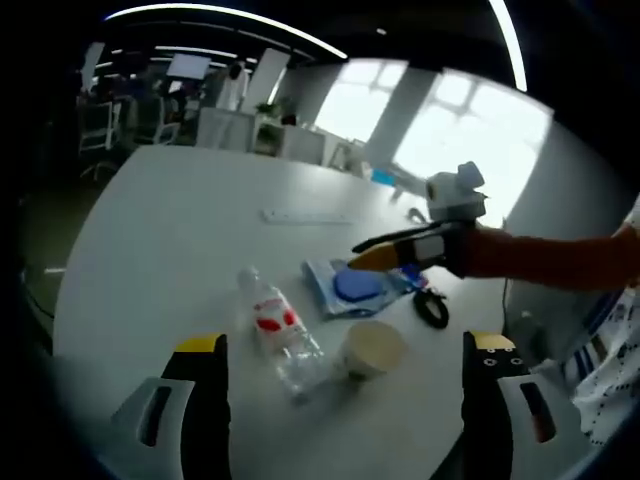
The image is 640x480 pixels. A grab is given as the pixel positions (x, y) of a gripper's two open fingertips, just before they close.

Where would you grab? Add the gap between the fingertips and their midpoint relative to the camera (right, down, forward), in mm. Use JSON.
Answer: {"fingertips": [[341, 328], [392, 378]], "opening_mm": 89, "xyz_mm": [30, 128, 226]}

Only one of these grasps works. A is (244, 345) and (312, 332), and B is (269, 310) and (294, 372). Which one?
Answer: A

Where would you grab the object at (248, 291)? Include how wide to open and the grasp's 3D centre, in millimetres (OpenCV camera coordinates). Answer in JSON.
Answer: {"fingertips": [[234, 320], [292, 305]], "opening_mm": 84, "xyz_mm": [-95, 85, 246]}

